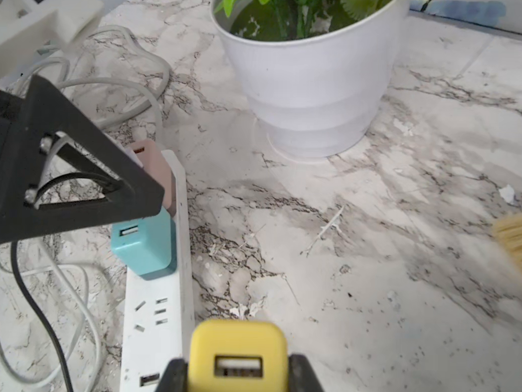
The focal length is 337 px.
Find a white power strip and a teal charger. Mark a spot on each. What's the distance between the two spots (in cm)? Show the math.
White power strip: pixel (158, 314), depth ≈ 21.7 cm
Teal charger: pixel (143, 247), depth ≈ 20.2 cm
Difference across the image ≈ 4.4 cm
Depth difference = 21.7 − 20.2 = 1.5 cm
Straight-line distance = √(difference across the image² + depth difference²) = √(4.4² + 1.5²) = 4.6 cm
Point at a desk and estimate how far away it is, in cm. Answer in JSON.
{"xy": [422, 228], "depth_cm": 22.7}
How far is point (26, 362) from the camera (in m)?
0.253
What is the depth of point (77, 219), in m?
0.157
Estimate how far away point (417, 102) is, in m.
0.286
